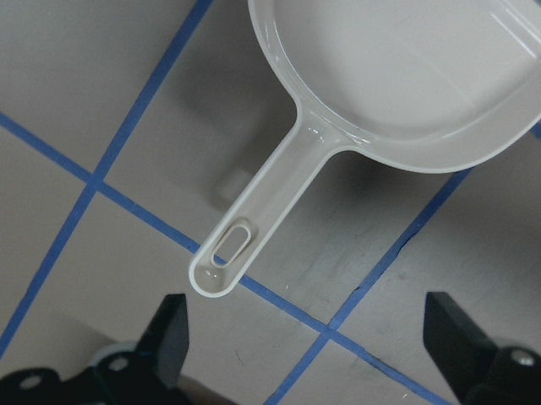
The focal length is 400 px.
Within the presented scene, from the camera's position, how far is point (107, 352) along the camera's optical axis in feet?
1.186

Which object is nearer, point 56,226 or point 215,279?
point 215,279

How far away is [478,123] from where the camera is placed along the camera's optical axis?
0.298 metres

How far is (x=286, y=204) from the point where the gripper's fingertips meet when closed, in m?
0.087

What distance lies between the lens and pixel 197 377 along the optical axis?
36.6cm

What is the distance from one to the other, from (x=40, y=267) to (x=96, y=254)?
5.2 centimetres

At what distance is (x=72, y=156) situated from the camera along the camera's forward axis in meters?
0.317

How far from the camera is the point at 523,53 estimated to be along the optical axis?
286 mm

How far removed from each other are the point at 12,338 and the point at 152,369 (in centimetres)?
34.6

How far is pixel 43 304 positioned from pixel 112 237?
93mm

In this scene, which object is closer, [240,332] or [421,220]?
[421,220]

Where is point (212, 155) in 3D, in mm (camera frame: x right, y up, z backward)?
(-52, 37, -315)

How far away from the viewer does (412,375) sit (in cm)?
36.2

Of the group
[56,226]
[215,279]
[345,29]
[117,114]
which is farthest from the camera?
[56,226]

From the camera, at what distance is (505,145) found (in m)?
0.265

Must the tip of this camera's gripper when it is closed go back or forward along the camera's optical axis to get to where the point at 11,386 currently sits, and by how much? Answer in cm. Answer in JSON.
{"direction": "back", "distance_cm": 7.1}

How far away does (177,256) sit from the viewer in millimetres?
336

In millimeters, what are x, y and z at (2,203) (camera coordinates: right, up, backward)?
(-228, -2, -327)

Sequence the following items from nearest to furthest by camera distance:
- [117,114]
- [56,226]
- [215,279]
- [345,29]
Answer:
[215,279] < [345,29] < [117,114] < [56,226]

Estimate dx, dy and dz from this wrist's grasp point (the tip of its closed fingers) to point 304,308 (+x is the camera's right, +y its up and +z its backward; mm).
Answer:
(12, -55, -188)

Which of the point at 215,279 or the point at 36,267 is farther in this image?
the point at 36,267

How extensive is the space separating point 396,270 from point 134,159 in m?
0.236

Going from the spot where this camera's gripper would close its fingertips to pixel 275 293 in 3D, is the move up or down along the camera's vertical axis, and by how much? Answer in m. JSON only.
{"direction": "down", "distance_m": 0.041}

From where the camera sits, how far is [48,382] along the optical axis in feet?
0.298

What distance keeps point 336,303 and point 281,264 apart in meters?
0.061

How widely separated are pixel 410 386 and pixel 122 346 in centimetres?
26.3

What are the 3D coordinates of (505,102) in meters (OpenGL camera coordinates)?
(0.169, 0.073, -0.291)
